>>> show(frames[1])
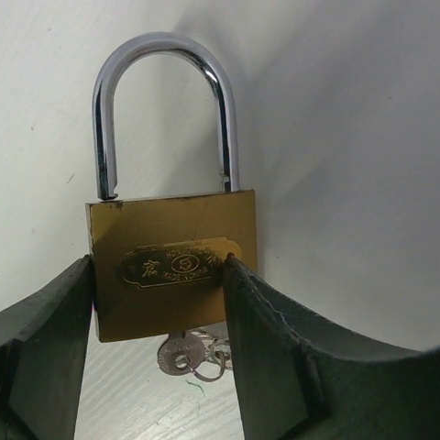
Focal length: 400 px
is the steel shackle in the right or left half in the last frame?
left
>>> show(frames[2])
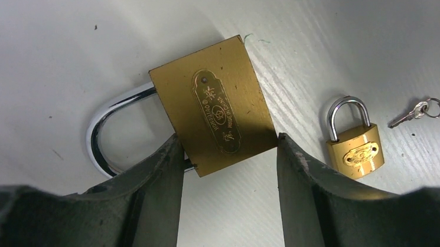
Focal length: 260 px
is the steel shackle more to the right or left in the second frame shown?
right
